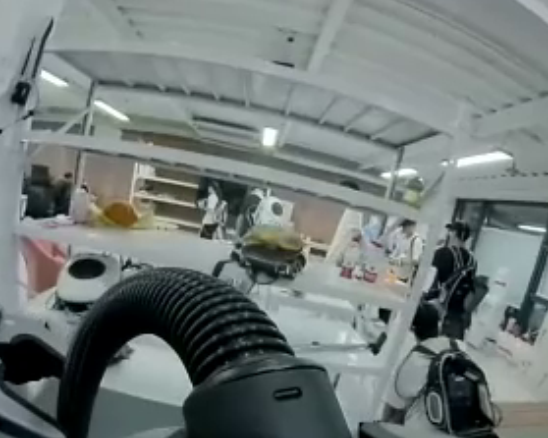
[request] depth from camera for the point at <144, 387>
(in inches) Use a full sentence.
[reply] The camera is separated from the point at <144, 387> by 56in.
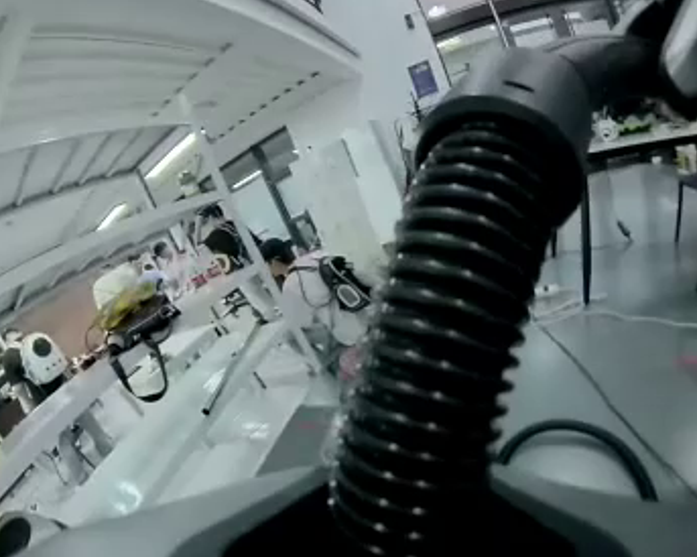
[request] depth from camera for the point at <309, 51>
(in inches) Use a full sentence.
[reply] The camera is separated from the point at <309, 51> by 116in.
